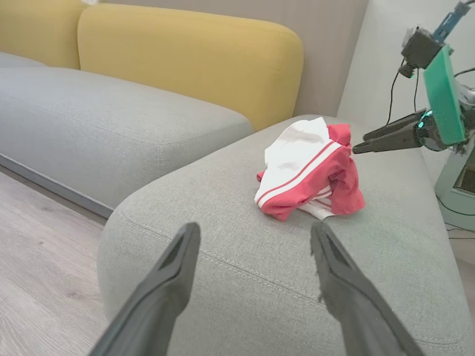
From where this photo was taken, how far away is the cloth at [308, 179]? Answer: 39.2 centimetres
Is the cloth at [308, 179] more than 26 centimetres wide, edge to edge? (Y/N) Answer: N
